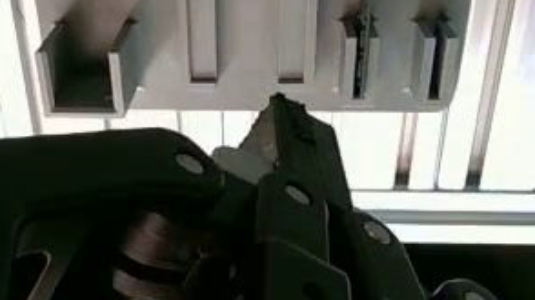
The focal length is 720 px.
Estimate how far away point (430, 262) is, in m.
1.42
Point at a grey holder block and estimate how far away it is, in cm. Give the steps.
Position in the image: (435, 40)
Edge pixels: (432, 107), (439, 20)
Size in the image = sqrt((439 - 432)^2 + (107 - 20)^2) = 87 px
Physical size: about 4.1 cm
Distance from the camera = focal length * physical size / size in the image = 720 * 4.1 / 87 = 33.9 cm
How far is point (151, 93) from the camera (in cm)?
37.3
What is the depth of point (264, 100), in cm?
37.0
